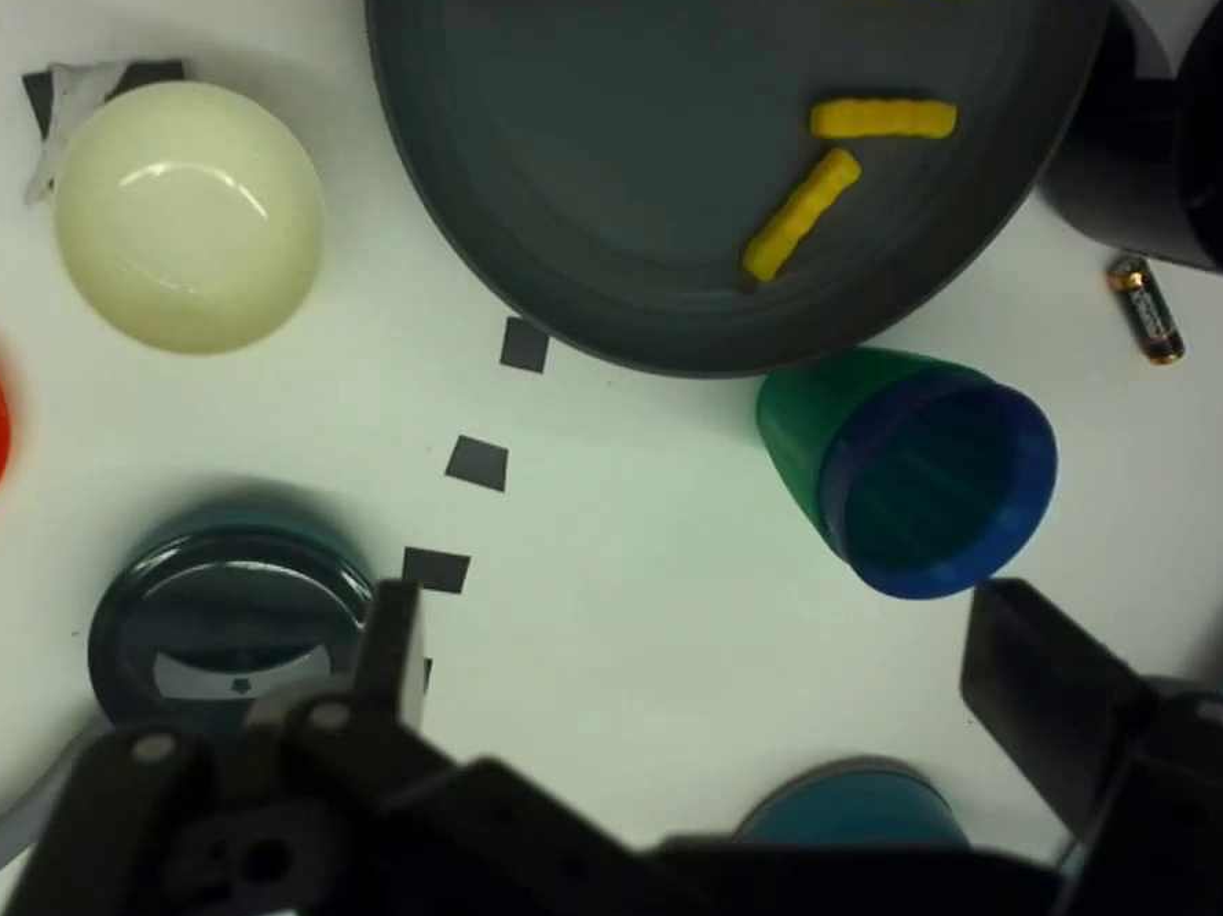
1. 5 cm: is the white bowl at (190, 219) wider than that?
Yes
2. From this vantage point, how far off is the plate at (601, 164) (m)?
0.364
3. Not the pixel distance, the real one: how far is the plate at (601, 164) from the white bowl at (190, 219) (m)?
0.145
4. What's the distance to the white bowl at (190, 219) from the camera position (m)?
0.340
